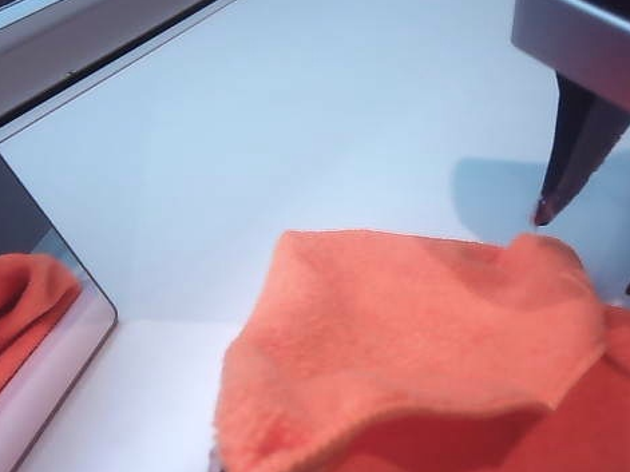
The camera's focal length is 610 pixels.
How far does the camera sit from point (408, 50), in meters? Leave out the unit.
0.527

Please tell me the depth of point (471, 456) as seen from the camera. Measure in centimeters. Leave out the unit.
21.8

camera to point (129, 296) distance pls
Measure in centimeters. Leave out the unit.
32.1

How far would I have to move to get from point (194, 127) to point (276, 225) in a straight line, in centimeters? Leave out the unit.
12.4

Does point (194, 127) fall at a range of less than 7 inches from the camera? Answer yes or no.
no

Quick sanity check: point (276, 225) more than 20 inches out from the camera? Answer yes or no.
no

